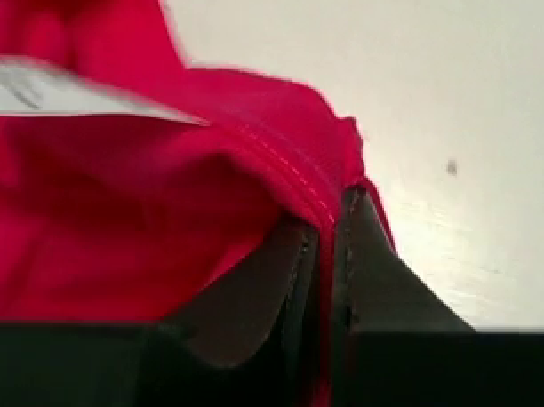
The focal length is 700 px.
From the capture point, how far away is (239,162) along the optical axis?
133 millimetres

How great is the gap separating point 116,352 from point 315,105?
12.2cm

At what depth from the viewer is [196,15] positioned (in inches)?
16.38

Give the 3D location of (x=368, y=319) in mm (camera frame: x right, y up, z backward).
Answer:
(11, -13, -81)

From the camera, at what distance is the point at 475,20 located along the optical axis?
15.84 inches

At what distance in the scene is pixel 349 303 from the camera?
0.086 metres

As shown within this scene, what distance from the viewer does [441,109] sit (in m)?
0.396

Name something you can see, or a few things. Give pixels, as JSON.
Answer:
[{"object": "neck label", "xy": [25, 89]}]

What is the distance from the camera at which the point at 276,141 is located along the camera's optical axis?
0.429ft

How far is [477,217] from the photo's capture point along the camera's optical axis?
1.264 feet

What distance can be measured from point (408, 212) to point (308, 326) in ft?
1.024

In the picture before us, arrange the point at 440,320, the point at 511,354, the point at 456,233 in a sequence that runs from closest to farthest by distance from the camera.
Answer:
the point at 511,354, the point at 440,320, the point at 456,233

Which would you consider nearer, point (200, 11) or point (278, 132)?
point (278, 132)

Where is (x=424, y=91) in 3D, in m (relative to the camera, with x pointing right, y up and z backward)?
(0.089, 0.065, -0.398)

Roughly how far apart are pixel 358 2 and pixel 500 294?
18.9 cm

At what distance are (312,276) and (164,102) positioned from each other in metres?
0.061

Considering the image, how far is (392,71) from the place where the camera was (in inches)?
15.81

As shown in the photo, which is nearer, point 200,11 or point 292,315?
point 292,315
